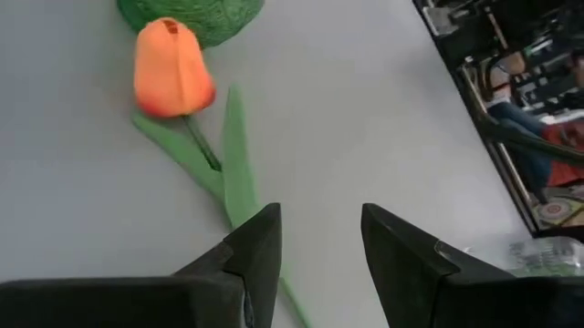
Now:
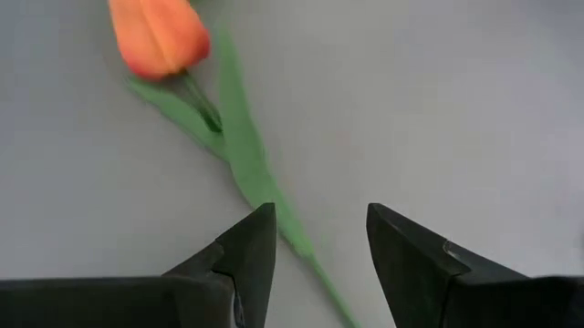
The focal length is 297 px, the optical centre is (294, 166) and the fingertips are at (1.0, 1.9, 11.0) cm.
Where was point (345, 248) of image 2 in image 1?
[310, 273]
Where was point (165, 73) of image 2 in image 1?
[179, 114]
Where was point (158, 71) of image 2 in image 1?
[174, 112]
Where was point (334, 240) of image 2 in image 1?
[302, 266]
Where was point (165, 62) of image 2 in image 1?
[184, 105]
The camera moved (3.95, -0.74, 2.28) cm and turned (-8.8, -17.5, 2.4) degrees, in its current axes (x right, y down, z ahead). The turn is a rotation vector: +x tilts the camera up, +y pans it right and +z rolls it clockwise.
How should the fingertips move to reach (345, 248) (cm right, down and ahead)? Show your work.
Match in image 1: (310, 273)
Lens distortion: small
Corrected for the turn = (310, 273) rotated by (8.8, 17.5, -2.4) degrees = (407, 226)
Parallax in x = 407 - 345 = 62 px
Pixels from centre = 407 - 294 = 113 px
Depth = (focal length * move right - pixels from centre * move ahead) / parallax = (297 * 3.95 - 113 * 2.28) / 62 = (1173.15 - 257.64) / 62 = 915.51 / 62 = 14.8 cm
Right of the camera = (x - centre x) * depth / focal length = (345 - 294) * 14.8 / 297 = 2.5 cm
Down from the camera = (y - centre y) * depth / focal length = (248 - 166) * 14.8 / 297 = 4.1 cm
From the fingertips = (right, down, depth) - fingertips = (2.5, 4.1, 14.8) - (1.0, 1.9, 11.0) = (1.5, 2.2, 3.8) cm
If I closed now, would that point be between the fingertips? no
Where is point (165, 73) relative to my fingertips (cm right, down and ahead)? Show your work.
Match in image 1: (179, 114)
Lens distortion: small
Corrected for the turn = (179, 114) rotated by (8.8, 17.5, -2.4) degrees = (270, 73)
Parallax in x = 270 - 165 = 105 px
Pixels from centre = 270 - 294 = -24 px
Depth = (focal length * move right - pixels from centre * move ahead) / parallax = (297 * 3.95 - (-24) * 2.28) / 105 = (1173.15 - (-54.72)) / 105 = 1227.87 / 105 = 11.7 cm
Right of the camera = (x - centre x) * depth / focal length = (165 - 294) * 11.7 / 297 = -5.1 cm
Down from the camera = (y - centre y) * depth / focal length = (73 - 166) * 11.7 / 297 = -3.7 cm
From the fingertips = (right, down, depth) - fingertips = (-5.1, -3.7, 11.7) - (1.0, 1.9, 11.0) = (-6.1, -5.6, 0.7) cm
If I closed now, would that point be between the fingertips? no
